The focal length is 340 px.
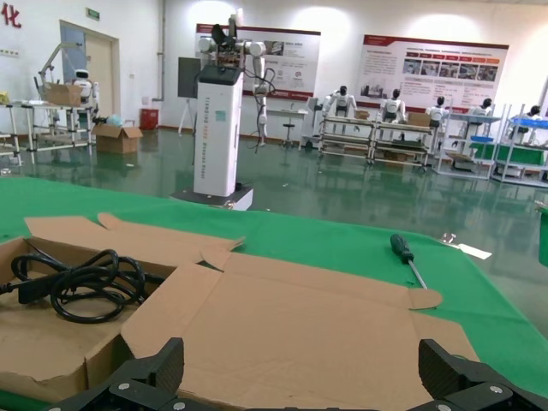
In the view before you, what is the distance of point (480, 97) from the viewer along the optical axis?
19.442 ft

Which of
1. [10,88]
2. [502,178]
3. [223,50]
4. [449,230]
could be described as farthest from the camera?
[502,178]

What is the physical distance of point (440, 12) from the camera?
575.6 centimetres

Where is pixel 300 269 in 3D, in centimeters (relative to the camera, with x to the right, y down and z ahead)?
(3.9, 9.9, 53.9)

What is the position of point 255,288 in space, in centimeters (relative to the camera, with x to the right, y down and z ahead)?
(-2.7, 10.9, 44.8)

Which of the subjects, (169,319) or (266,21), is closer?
(169,319)

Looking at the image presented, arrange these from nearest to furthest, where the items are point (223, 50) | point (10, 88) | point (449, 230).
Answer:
1. point (223, 50)
2. point (449, 230)
3. point (10, 88)

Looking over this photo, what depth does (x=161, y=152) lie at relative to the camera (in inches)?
207.53

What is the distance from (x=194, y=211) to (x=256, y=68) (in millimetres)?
2103

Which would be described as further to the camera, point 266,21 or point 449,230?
point 266,21

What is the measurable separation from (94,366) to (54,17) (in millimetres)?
6374

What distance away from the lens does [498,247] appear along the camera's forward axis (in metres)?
3.002

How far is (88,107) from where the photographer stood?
189.26 inches

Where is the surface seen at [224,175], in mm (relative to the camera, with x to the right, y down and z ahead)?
(-392, -242, 2582)

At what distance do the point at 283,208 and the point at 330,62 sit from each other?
13.094 feet

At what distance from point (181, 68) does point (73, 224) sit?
6.492m

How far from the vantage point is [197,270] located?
447mm

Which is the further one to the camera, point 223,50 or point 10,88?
point 10,88

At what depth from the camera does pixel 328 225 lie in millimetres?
787

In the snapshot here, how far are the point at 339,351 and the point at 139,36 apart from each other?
736.7cm

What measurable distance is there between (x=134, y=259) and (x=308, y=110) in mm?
6175

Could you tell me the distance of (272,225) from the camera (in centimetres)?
76.0

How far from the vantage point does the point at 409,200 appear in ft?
13.444
